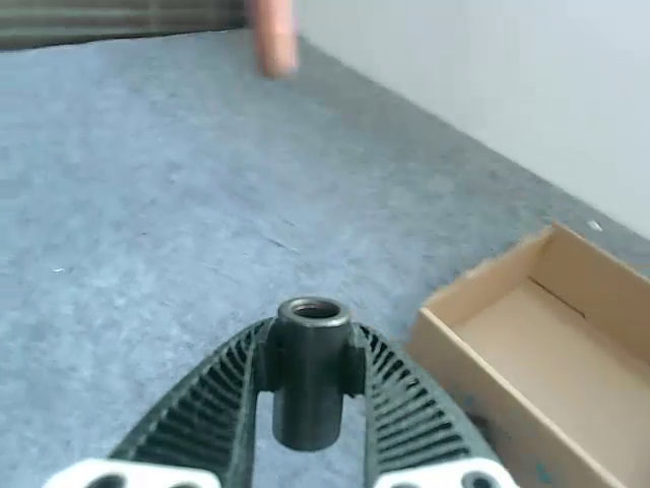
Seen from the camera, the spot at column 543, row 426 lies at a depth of 20.7 centimetres.
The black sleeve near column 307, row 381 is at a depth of 11.6 centimetres.
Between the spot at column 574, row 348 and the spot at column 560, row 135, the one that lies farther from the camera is the spot at column 560, row 135.
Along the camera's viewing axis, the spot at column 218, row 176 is 40.3 centimetres out.
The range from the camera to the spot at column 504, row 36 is 46.3 centimetres.
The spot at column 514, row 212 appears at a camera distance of 43.1 centimetres.
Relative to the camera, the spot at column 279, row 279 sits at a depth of 32.1 centimetres.
